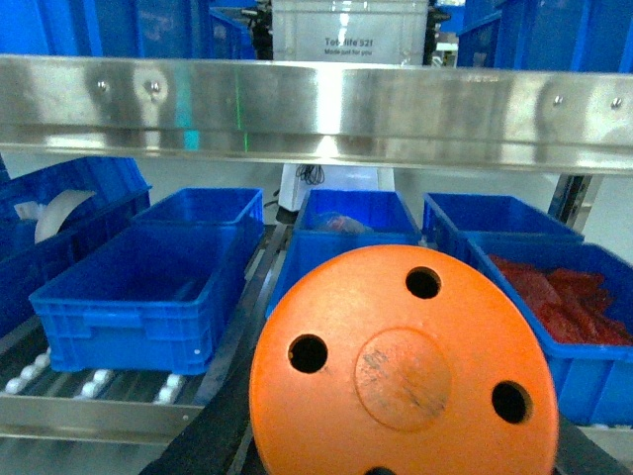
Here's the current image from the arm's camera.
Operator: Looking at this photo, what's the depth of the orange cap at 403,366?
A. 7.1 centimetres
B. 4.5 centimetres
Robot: A
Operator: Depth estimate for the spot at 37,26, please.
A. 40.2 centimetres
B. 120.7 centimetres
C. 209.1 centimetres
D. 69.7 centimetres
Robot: A
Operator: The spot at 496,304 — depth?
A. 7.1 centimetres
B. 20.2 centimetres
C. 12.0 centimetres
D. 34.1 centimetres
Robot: A
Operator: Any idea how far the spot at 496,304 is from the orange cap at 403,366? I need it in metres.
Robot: 0.020 metres.
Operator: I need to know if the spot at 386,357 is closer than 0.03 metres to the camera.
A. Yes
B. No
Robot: B
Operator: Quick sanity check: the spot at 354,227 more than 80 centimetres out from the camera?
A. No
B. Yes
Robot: B
